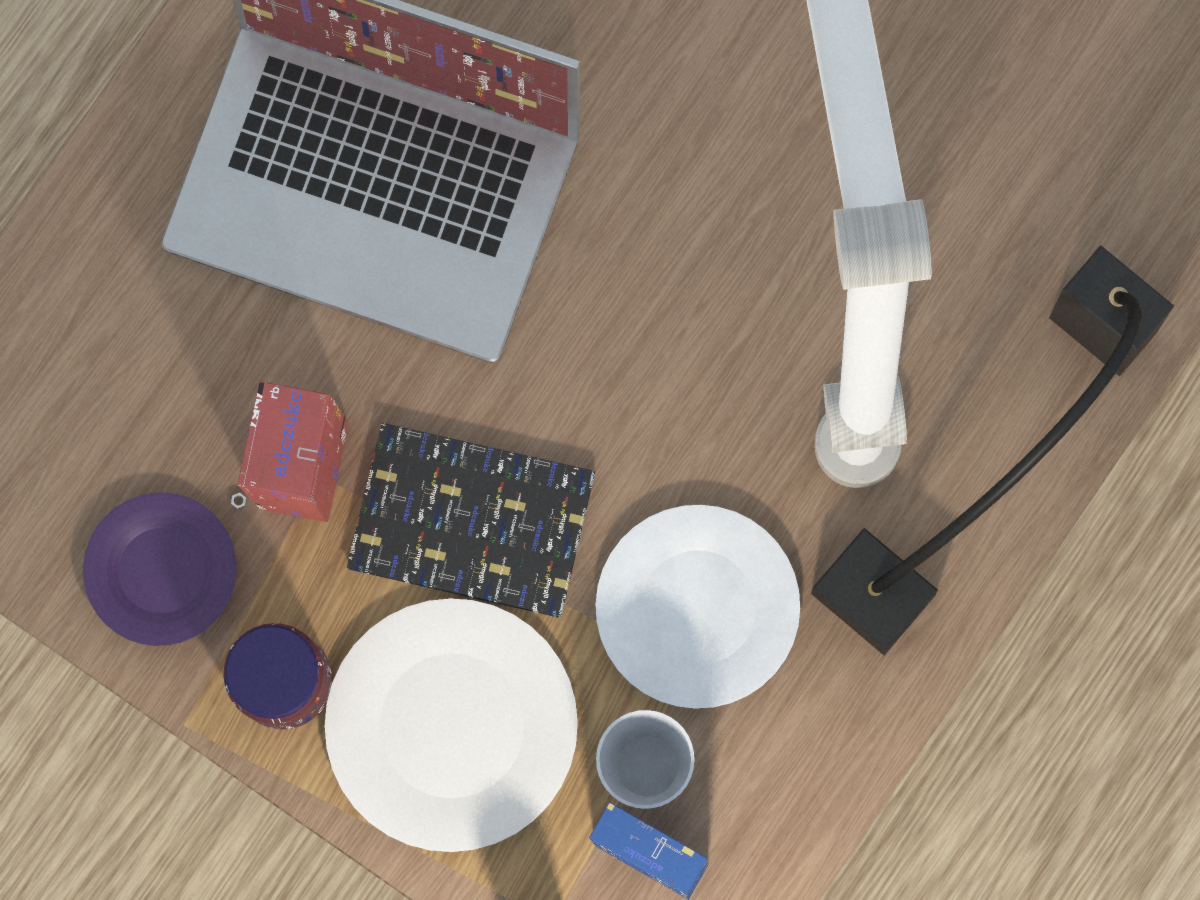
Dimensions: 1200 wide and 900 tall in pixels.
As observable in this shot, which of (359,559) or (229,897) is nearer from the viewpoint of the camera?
(359,559)

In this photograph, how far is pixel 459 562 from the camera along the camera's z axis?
3593mm

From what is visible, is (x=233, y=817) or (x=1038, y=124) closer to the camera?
(x=1038, y=124)

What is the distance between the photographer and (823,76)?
2.972 metres

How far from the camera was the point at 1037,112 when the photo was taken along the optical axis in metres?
3.651

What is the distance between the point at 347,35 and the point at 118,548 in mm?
513

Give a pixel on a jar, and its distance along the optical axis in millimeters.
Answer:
[277,676], 3496 millimeters

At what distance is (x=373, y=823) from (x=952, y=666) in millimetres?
543

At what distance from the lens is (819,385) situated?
11.882ft

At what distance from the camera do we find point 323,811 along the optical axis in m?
3.581

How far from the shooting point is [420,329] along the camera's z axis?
3.628m

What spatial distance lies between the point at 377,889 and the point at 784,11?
3.682 feet

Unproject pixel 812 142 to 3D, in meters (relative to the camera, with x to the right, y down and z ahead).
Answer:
(0.197, -0.285, 3.654)

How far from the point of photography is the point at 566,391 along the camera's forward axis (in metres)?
3.628

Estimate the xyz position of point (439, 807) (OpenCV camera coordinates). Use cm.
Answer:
(-14.5, 32.3, 357.1)

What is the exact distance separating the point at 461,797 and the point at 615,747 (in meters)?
0.151

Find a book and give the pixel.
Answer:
(471,520)

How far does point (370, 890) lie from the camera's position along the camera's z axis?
4.235 m
